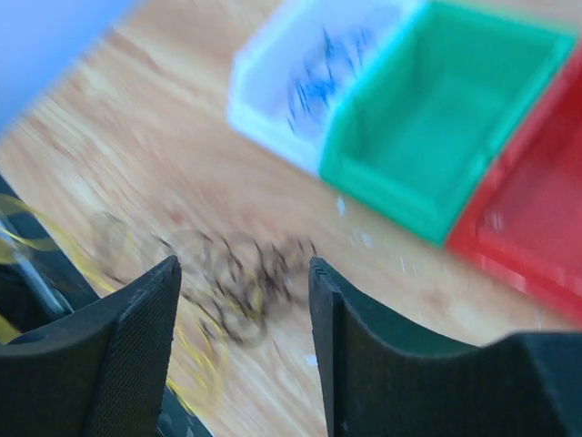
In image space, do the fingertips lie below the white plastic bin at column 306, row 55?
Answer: yes
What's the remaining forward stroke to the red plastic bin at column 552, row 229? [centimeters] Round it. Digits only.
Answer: 11
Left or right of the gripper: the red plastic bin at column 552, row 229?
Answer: right
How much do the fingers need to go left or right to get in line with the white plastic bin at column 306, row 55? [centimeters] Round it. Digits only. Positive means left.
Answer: -6
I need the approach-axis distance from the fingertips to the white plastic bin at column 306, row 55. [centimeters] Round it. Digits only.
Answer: 34
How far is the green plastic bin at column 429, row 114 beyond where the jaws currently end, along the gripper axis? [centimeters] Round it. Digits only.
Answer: 24
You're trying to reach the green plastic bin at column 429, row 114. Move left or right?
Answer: right
